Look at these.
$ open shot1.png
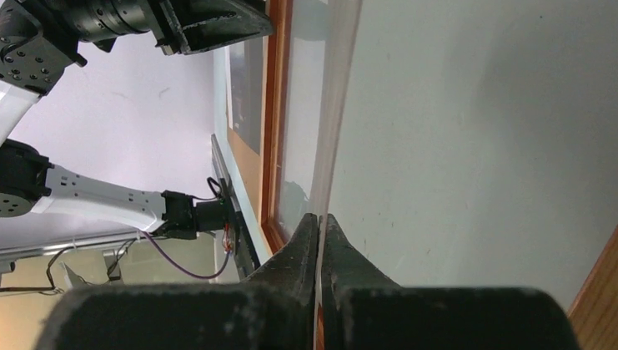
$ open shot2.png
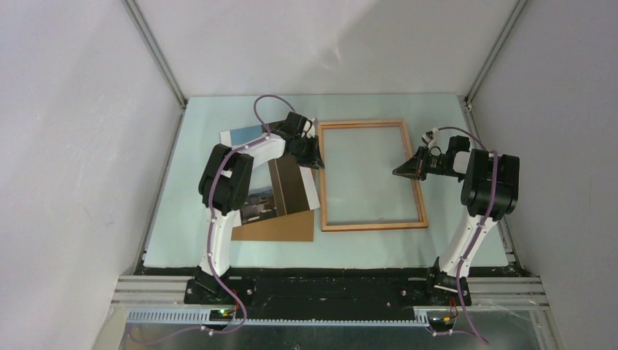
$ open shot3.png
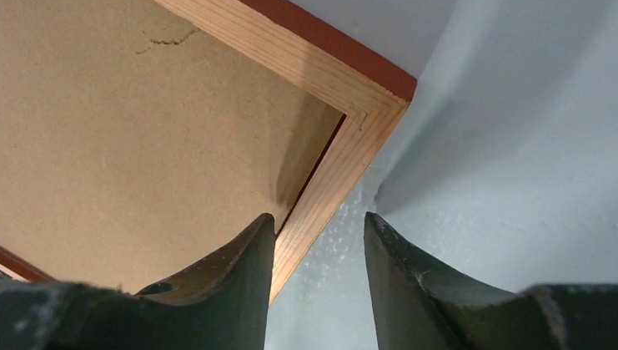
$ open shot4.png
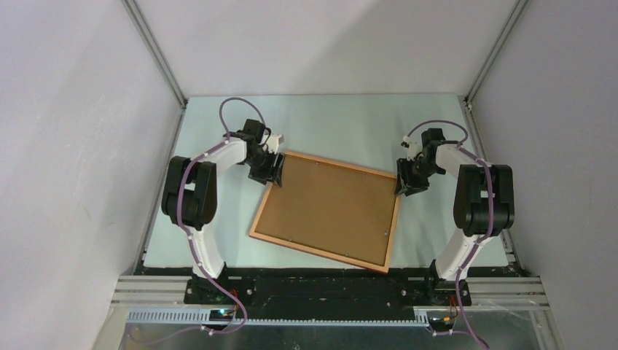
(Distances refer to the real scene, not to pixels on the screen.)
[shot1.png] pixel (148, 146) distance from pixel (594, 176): 99 centimetres
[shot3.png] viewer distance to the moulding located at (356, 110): 11 centimetres
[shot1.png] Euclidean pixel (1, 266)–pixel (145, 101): 60 centimetres
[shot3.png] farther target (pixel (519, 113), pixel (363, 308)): pixel (363, 308)
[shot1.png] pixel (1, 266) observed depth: 96 centimetres
